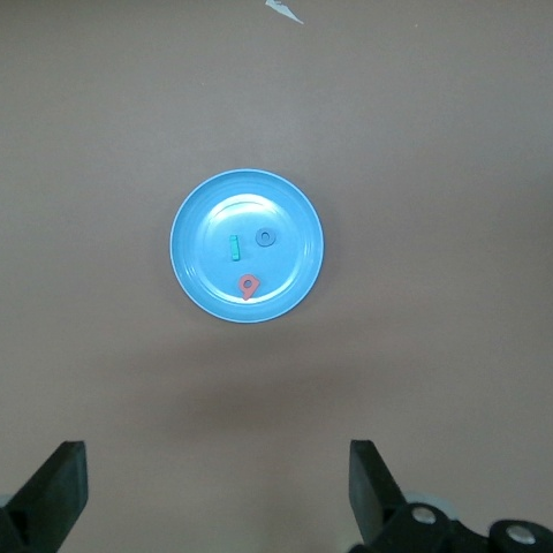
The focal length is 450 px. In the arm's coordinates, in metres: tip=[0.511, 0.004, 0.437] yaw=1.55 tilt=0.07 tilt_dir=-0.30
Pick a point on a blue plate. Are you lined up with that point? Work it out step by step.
Blue plate: pixel (248, 235)
Spot straight below the gripper: (246, 278)
Gap right in the picture ≈ 0.004 m
Gap up in the picture ≈ 0.056 m
Picture right, in the arm's axes = (cos(yaw), sin(yaw)) = (cos(1.55), sin(1.55)) = (0.021, 1.000)
Picture up, in the arm's axes = (-sin(yaw), cos(yaw)) = (-1.000, 0.021)
Move = gap right × picture right + gap up × picture up = 0.004 × (0.021, 1.000) + 0.056 × (-1.000, 0.021) = (-0.056, 0.005) m
Target = tip + move = (0.511, 0.004) + (-0.056, 0.005) = (0.455, 0.009) m
Distance to move = √((-0.056)² + 0.005²) = 0.056 m
Lined up (within 0.02 m)? 0.056 ≥ 0.02, so no
